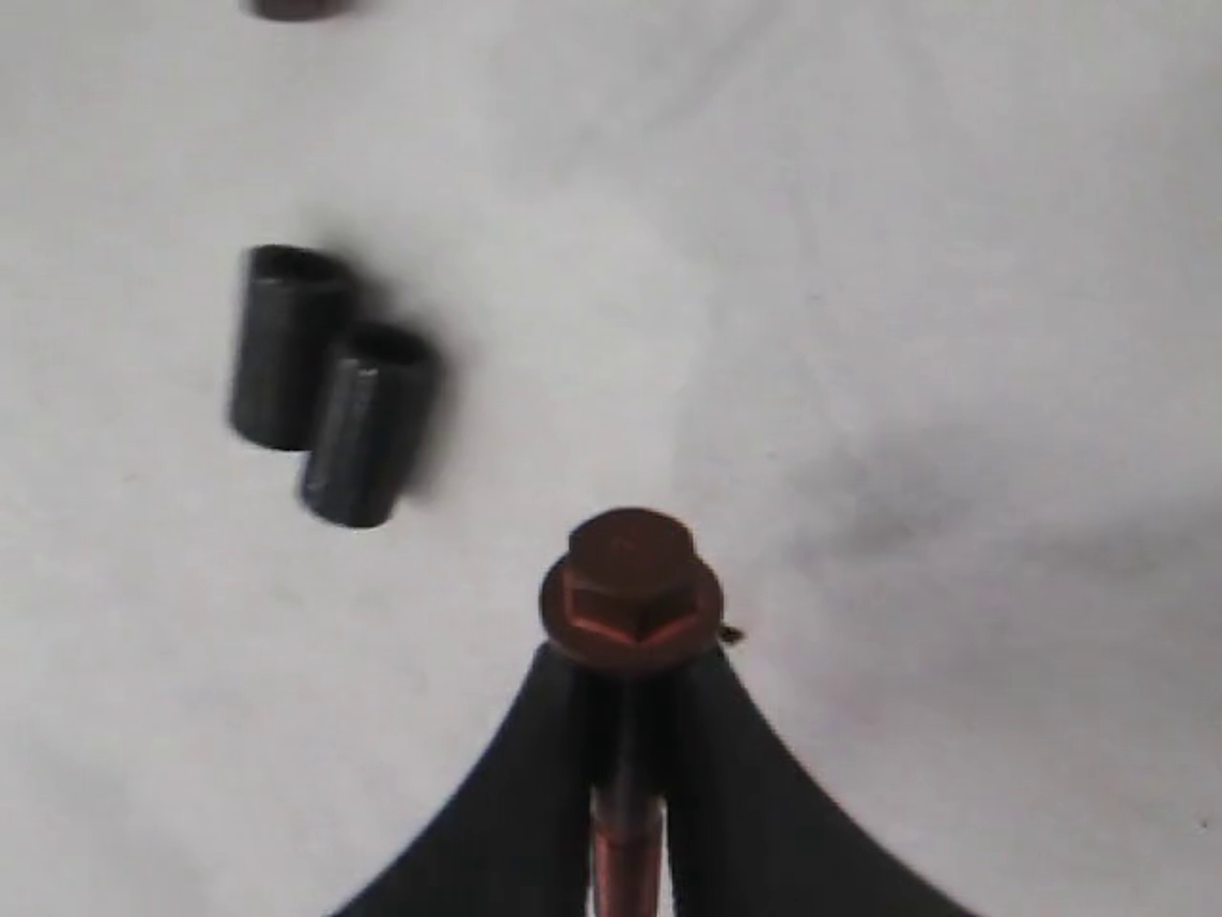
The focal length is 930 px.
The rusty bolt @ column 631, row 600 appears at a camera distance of 3.4 inches.
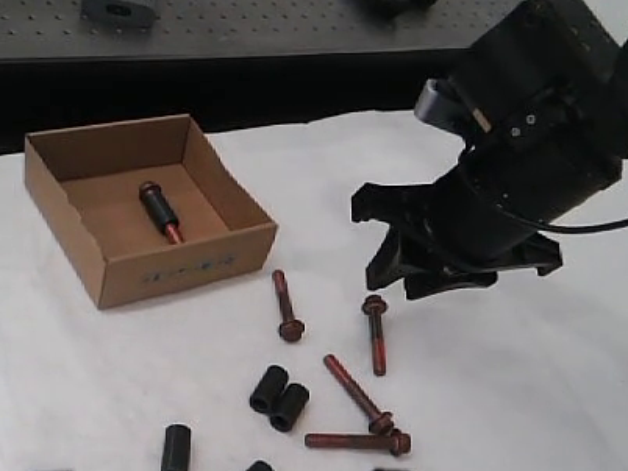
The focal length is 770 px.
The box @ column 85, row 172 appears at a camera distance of 26.4 inches.
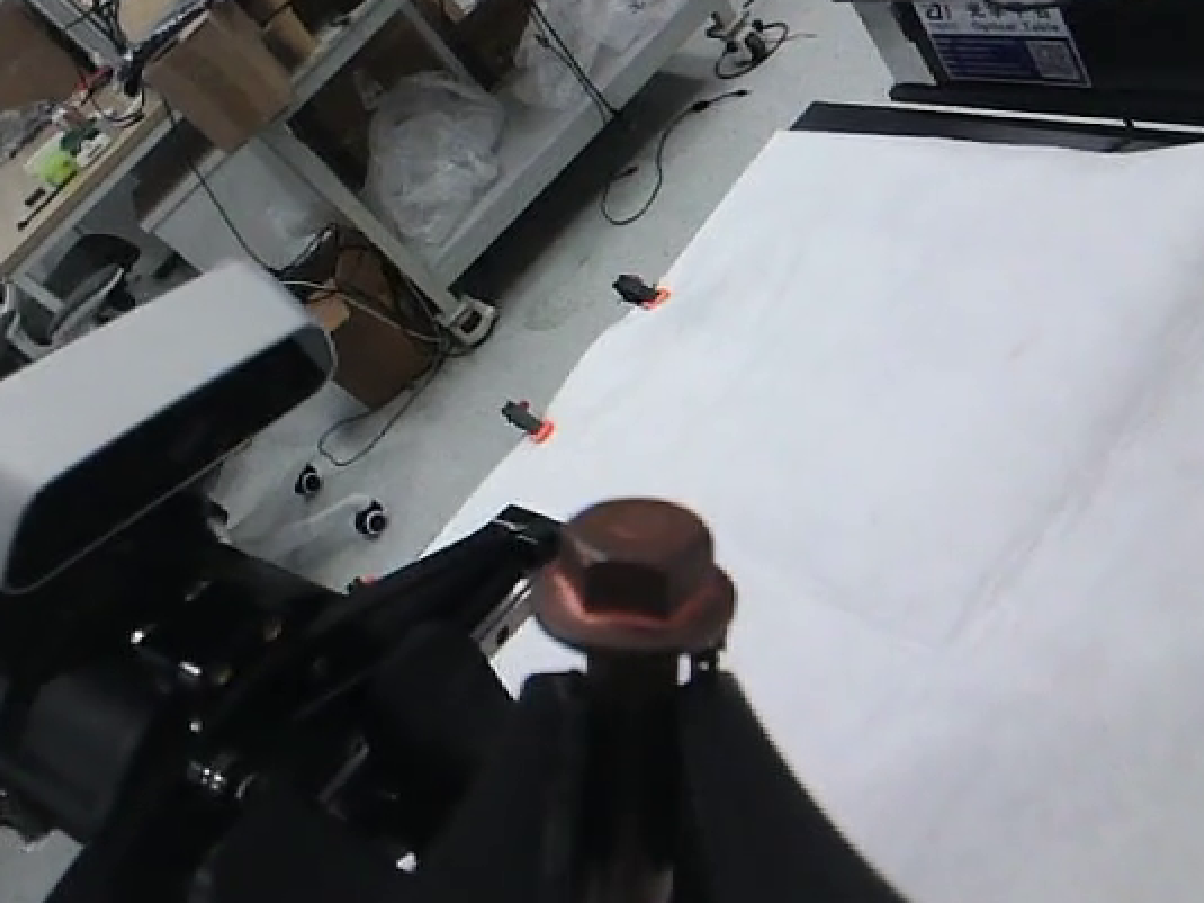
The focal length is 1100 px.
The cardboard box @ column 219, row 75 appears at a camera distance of 86.6 inches.
